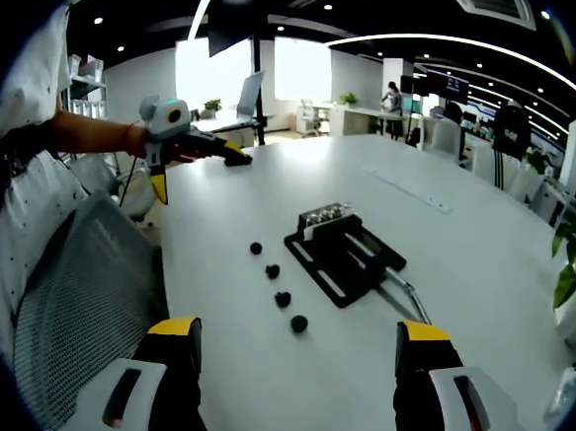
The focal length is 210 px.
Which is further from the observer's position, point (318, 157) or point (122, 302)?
point (318, 157)

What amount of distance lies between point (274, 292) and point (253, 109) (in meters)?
0.843

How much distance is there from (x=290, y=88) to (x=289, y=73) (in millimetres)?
404

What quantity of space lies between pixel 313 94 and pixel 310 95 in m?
0.101

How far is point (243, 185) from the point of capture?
0.530 m

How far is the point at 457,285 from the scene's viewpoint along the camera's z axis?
233 mm

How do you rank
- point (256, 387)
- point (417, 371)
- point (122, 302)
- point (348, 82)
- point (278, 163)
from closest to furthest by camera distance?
point (417, 371)
point (256, 387)
point (122, 302)
point (278, 163)
point (348, 82)

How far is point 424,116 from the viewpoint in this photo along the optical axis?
165.0 centimetres

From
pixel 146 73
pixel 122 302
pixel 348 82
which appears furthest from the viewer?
pixel 348 82

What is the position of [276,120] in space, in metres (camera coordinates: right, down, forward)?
(-0.300, -2.335, 4.784)

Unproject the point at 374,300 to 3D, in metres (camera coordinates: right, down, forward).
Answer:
(0.111, 0.108, 0.236)

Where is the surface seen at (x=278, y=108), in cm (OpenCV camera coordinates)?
(-25.1, -259.8, 463.1)

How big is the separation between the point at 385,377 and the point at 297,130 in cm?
517.8

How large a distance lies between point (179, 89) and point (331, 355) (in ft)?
15.717

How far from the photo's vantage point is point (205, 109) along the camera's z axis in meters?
2.831

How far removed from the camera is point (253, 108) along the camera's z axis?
852 mm

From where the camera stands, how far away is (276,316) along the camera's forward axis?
0.736 feet

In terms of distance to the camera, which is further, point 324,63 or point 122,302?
point 324,63

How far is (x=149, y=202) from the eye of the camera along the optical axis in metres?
1.233

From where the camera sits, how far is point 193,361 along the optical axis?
0.325 ft

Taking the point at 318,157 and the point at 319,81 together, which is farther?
the point at 319,81

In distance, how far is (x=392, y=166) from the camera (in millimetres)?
672

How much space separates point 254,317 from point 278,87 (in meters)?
5.236
